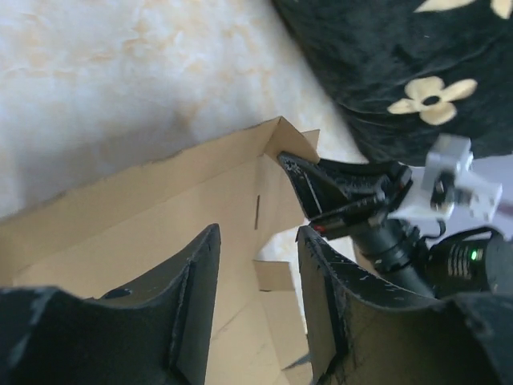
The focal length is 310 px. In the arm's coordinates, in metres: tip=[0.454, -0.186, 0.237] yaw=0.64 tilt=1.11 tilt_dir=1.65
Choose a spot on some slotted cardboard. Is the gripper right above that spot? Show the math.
Slotted cardboard: at (88, 242)
Spot straight below the gripper: (110, 213)
Error right in the picture ≈ -0.011 m
Error up in the picture ≈ -0.029 m
Picture right, in the arm's axes = (cos(yaw), sin(yaw)) = (cos(0.64), sin(0.64)) = (0.802, 0.597)
Picture up, in the arm's axes = (-sin(yaw), cos(yaw)) = (-0.597, 0.802)
Move = error right × picture right + error up × picture up = -0.011 × (0.802, 0.597) + (-0.029) × (-0.597, 0.802) = (0.008, -0.030) m
Goal = tip + move = (0.454, -0.186) + (0.008, -0.030) = (0.462, -0.216) m
Length of the move = √(0.008² + (-0.030)²) = 0.031 m
Lined up (within 0.02 m)? 0.031 ≥ 0.02, so no
